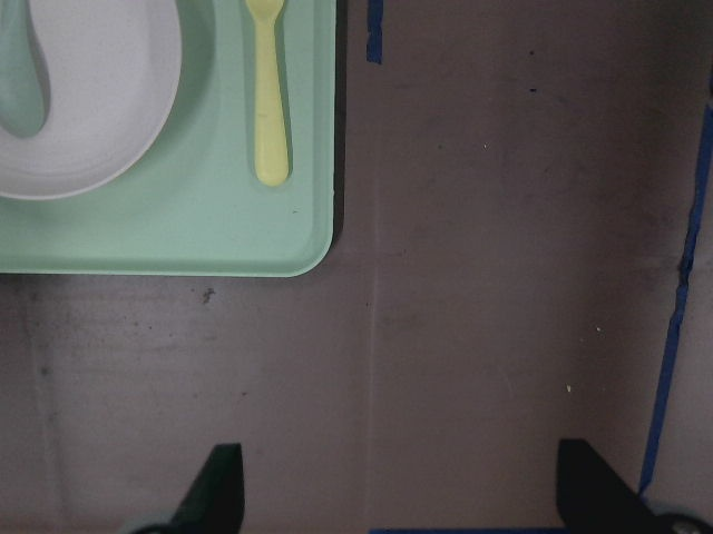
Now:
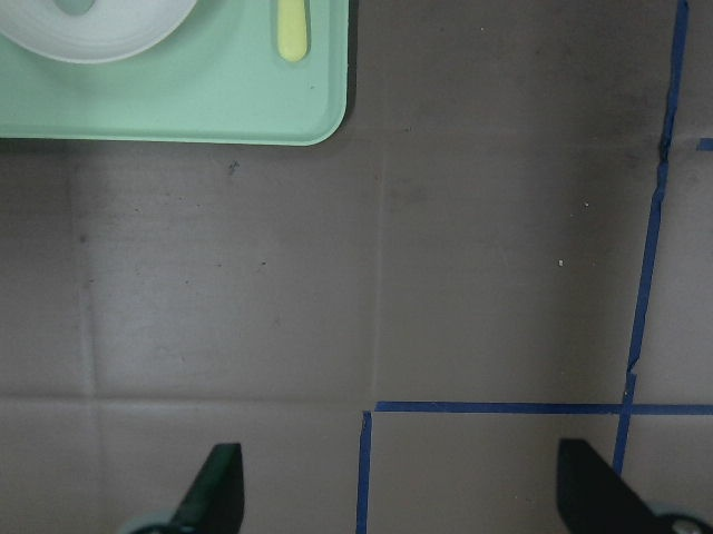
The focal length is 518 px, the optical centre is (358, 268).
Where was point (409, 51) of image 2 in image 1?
[402, 171]
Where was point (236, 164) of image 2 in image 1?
[212, 291]
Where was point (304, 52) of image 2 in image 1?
[285, 176]
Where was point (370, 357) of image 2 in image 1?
[361, 486]
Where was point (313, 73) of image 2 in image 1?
[295, 196]
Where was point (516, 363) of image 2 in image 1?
[519, 489]
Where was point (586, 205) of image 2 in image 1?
[597, 329]
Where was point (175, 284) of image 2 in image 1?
[148, 416]
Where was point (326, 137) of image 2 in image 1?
[311, 267]
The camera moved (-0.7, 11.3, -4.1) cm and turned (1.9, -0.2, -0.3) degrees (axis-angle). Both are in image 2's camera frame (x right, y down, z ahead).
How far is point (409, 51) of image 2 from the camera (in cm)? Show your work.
In image 1: (402, 171)
Lens distortion: small
Corrected for the turn = (402, 171) rotated by (-1.9, 0.2, 0.3) degrees = (404, 189)
Parallax in y = 189 - 51 = 138 px
Pixels from centre = 189 - 268 = -79 px
Depth = (focal length * move down - pixels from centre * move ahead) / parallax = (518 * 11.3 - (-79) * (-4.1)) / 138 = (5853.4 - 323.9) / 138 = 5529.5 / 138 = 40.1 cm
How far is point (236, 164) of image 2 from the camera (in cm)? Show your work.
In image 1: (212, 291)
Lens distortion: small
Corrected for the turn = (212, 291) rotated by (-1.9, 0.2, 0.3) degrees = (213, 307)
Parallax in y = 307 - 164 = 143 px
Pixels from centre = 307 - 268 = 39 px
Depth = (focal length * move down - pixels from centre * move ahead) / parallax = (518 * 11.3 - 39 * (-4.1)) / 143 = (5853.4 - (-159.9)) / 143 = 6013.3 / 143 = 42.1 cm
